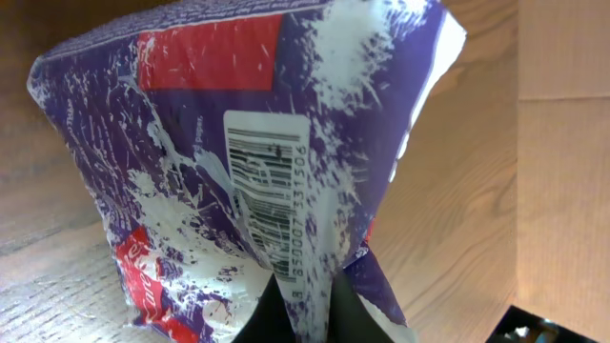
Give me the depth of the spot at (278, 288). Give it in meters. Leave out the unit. 0.070
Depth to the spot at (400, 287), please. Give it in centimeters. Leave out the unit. 33.7
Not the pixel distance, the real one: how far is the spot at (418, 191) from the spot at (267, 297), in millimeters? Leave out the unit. 297
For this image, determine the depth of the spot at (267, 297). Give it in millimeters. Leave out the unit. 67
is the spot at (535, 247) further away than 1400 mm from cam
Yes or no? no
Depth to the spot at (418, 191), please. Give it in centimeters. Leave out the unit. 33.2
